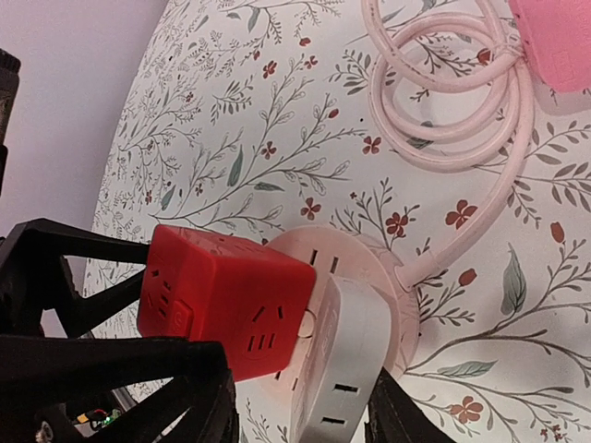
Input: Which one is closer to the lens, the spot at 304,328 or the spot at 33,113, in this image?
Output: The spot at 304,328
Input: If you measured straight from the spot at 33,113 to the spot at 106,67 with a ruler, what would you get? Roughly is fine. Don't use digits.
Output: One hundred seventy-one millimetres
Input: the depth at the spot at 144,86? Roughly is fine. Don't use digits.
Output: Four hundred forty-five millimetres
Input: Please identify which of the spot at 34,150 and the spot at 106,67 is nearest the camera.
Output: The spot at 34,150
Input: Give me the range from the camera to the spot at 528,188. Roughly is fine. Don't use digits.
Output: One hundred twenty millimetres
